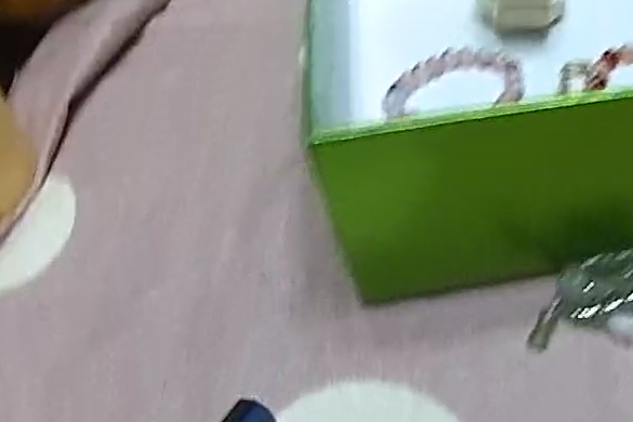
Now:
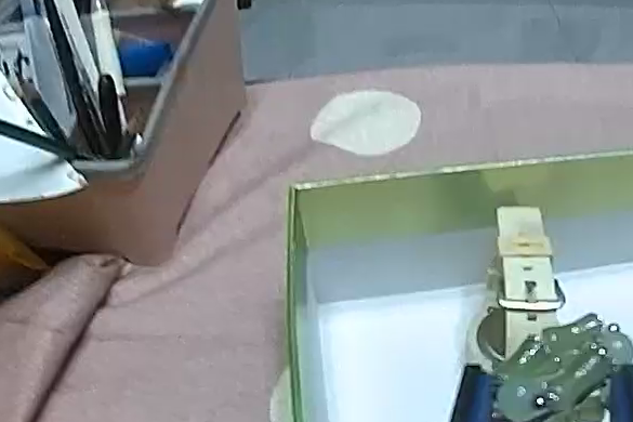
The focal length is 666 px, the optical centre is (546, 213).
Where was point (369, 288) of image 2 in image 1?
out of view
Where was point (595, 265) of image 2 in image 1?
out of view
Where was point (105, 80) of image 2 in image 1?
out of view
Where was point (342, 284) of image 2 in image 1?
out of view
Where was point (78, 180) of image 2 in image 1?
out of view
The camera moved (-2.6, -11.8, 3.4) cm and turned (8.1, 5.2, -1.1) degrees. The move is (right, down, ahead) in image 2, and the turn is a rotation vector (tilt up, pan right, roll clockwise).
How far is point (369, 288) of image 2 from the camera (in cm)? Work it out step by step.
Match in image 1: out of view, so can't triangulate
Estimated depth ≈ 30.0 cm
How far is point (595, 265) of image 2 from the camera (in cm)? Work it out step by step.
Match in image 1: out of view, so can't triangulate
Estimated depth ≈ 33.5 cm
